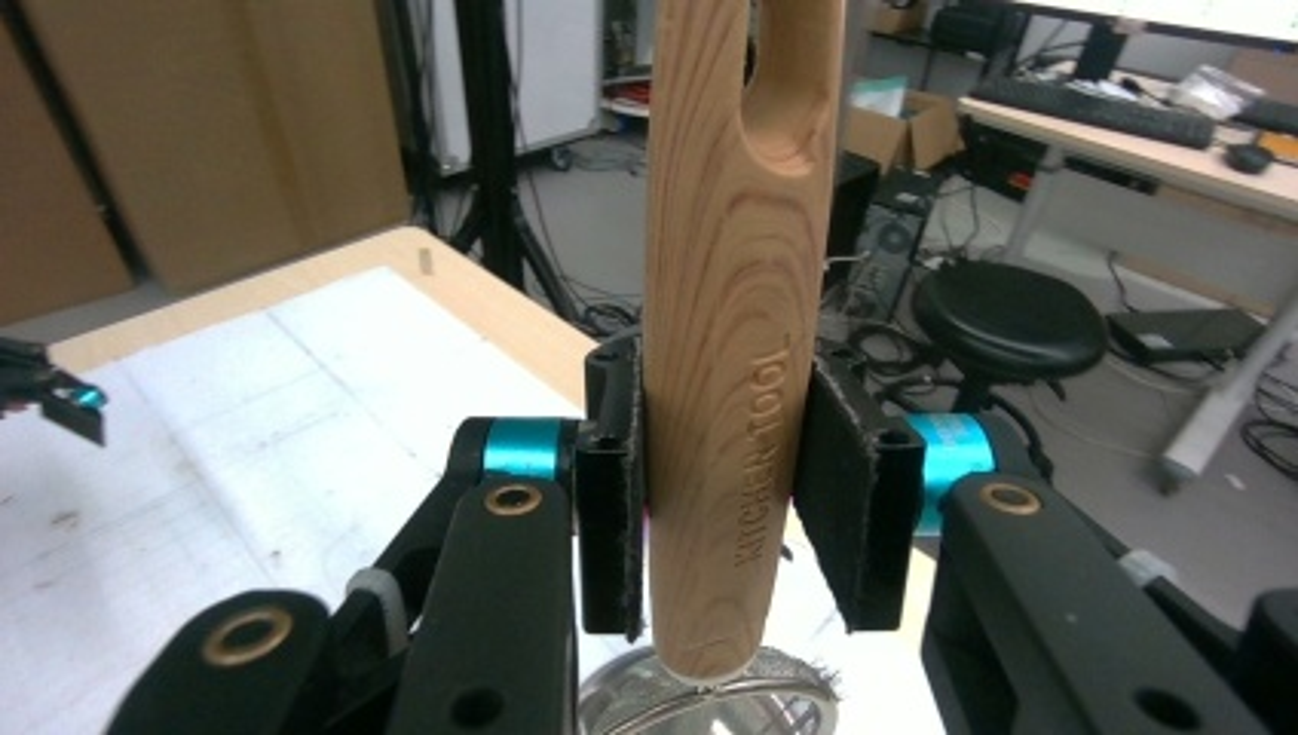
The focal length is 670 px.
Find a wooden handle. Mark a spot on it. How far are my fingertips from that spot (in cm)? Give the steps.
Where the fingertips would meet: pixel (701, 405), depth ≈ 11.2 cm
Wooden handle: pixel (742, 142), depth ≈ 7.4 cm
Ahead = object depth − fingertip depth = 7.4 − 11.2 = -3.8 cm
Right of the fingertips ≈ 0.2 cm
Down from the fingertips ≈ -3.2 cm
Distance = √(ahead² + right² + down²) = √((-3.8)² + 0.2² + (-3.2)²) = 5.0 cm
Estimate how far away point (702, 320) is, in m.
0.084
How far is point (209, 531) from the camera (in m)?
0.464
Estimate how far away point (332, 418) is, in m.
0.558
